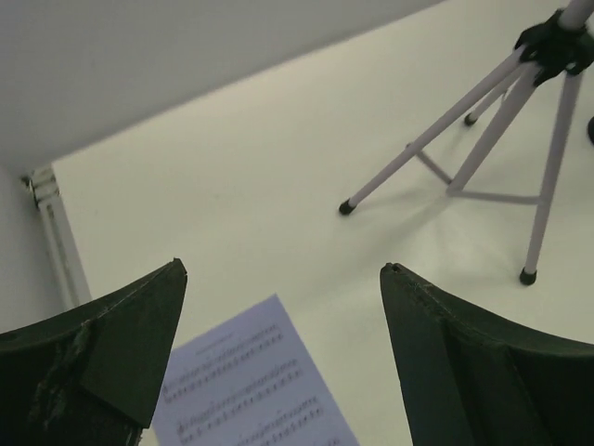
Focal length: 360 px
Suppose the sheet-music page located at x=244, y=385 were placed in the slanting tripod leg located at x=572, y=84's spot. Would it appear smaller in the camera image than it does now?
No
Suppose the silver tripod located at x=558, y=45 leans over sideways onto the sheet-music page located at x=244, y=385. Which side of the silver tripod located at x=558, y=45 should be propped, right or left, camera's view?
Left
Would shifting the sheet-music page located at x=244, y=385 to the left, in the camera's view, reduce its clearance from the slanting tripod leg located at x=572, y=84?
No
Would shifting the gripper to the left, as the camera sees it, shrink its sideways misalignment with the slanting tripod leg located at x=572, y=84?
No
